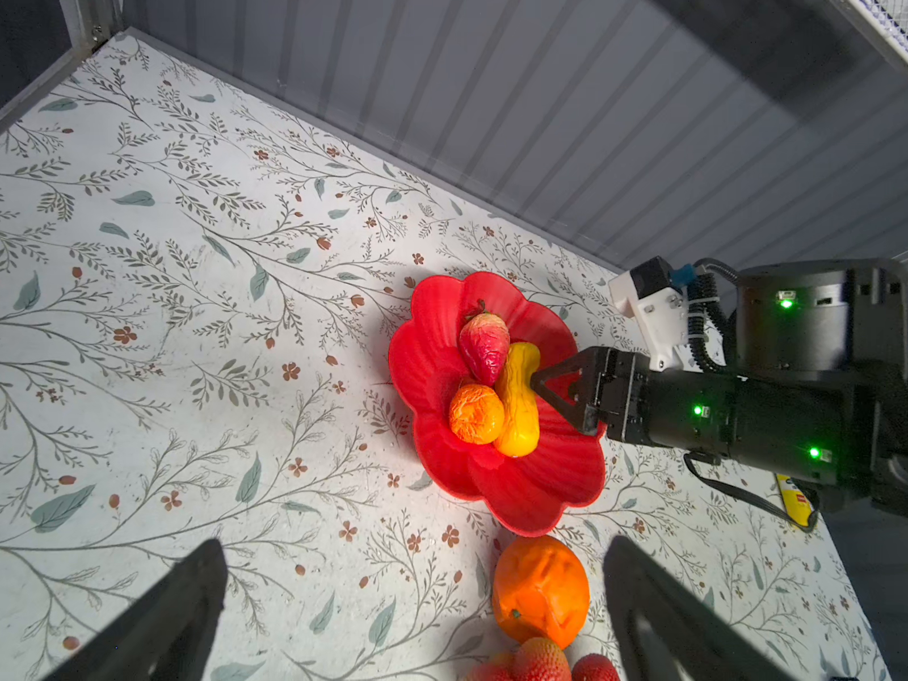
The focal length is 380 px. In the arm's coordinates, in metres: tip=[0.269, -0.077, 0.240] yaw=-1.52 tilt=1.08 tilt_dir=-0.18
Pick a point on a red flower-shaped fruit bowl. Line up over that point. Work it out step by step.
Red flower-shaped fruit bowl: at (529, 488)
Going straight down, the gripper lands at: (282, 590)
Offset right in the picture ≈ 0.213 m
Offset up in the picture ≈ 0.077 m
Picture right, in the arm's axes = (cos(yaw), sin(yaw)) = (cos(-1.52), sin(-1.52)) = (0.051, -0.999)
Picture up, in the arm's axes = (-sin(yaw), cos(yaw)) = (0.999, 0.051)
Move = offset right × picture right + offset up × picture up = 0.213 × (0.051, -0.999) + 0.077 × (0.999, 0.051) = (0.088, -0.209) m
New position = tip + move = (0.269, -0.077) + (0.088, -0.209) = (0.357, -0.286) m
Distance to move = √(0.088² + (-0.209)²) = 0.227 m
Lined up before moving (within 0.02 m)? 0.227 ≥ 0.02, so no
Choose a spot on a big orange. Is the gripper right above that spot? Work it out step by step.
Big orange: at (540, 577)
Going straight down, the gripper lands at: (282, 590)
Offset right in the picture ≈ 0.178 m
Offset up in the picture ≈ 0.005 m
Picture right, in the arm's axes = (cos(yaw), sin(yaw)) = (cos(-1.52), sin(-1.52)) = (0.051, -0.999)
Picture up, in the arm's axes = (-sin(yaw), cos(yaw)) = (0.999, 0.051)
Move = offset right × picture right + offset up × picture up = 0.178 × (0.051, -0.999) + 0.005 × (0.999, 0.051) = (0.014, -0.178) m
New position = tip + move = (0.269, -0.077) + (0.014, -0.178) = (0.283, -0.255) m
Distance to move = √(0.014² + (-0.178)²) = 0.179 m
Lined up (within 0.02 m)? 0.179 ≥ 0.02, so no
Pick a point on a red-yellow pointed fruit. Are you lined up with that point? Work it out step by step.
Red-yellow pointed fruit: at (483, 336)
Going straight down, the gripper lands at: (282, 590)
Offset right in the picture ≈ 0.162 m
Offset up in the picture ≈ 0.210 m
Picture right, in the arm's axes = (cos(yaw), sin(yaw)) = (cos(-1.52), sin(-1.52)) = (0.051, -0.999)
Picture up, in the arm's axes = (-sin(yaw), cos(yaw)) = (0.999, 0.051)
Move = offset right × picture right + offset up × picture up = 0.162 × (0.051, -0.999) + 0.210 × (0.999, 0.051) = (0.218, -0.151) m
New position = tip + move = (0.269, -0.077) + (0.218, -0.151) = (0.487, -0.228) m
Distance to move = √(0.218² + (-0.151)²) = 0.265 m
Lined up (within 0.02 m)? 0.265 ≥ 0.02, so no
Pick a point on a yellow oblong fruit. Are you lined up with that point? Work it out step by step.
Yellow oblong fruit: at (517, 441)
Going straight down, the gripper lands at: (282, 590)
Offset right in the picture ≈ 0.197 m
Offset up in the picture ≈ 0.114 m
Picture right, in the arm's axes = (cos(yaw), sin(yaw)) = (cos(-1.52), sin(-1.52)) = (0.051, -0.999)
Picture up, in the arm's axes = (-sin(yaw), cos(yaw)) = (0.999, 0.051)
Move = offset right × picture right + offset up × picture up = 0.197 × (0.051, -0.999) + 0.114 × (0.999, 0.051) = (0.124, -0.191) m
New position = tip + move = (0.269, -0.077) + (0.124, -0.191) = (0.393, -0.268) m
Distance to move = √(0.124² + (-0.191)²) = 0.228 m
Lined up (within 0.02 m)? 0.228 ≥ 0.02, so no
